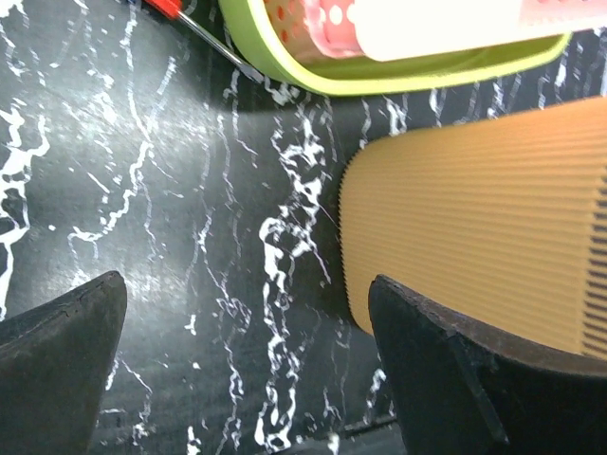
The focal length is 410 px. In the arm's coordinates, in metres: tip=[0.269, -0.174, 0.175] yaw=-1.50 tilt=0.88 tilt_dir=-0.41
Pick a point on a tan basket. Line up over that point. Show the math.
Tan basket: pixel (501, 210)
Going straight down, the gripper lands at: (138, 231)
Error right in the image: about 0.167 m
Error up in the image: about 0.019 m
Image right, in the arm's axes = (cos(yaw), sin(yaw)) = (cos(-1.50), sin(-1.50)) = (0.071, -0.997)
Image up, in the arm's axes = (-sin(yaw), cos(yaw)) = (0.997, 0.071)
Move = error right * image right + error up * image up = 0.167 * (0.071, -0.997) + 0.019 * (0.997, 0.071) = (0.031, -0.165) m
Target = tip + move = (0.269, -0.174) + (0.031, -0.165) = (0.300, -0.339) m
Length of the move = sqrt(0.031^2 + (-0.165)^2) = 0.168 m
Lined up before the move (within 0.02 m)? 0.168 >= 0.02, so no
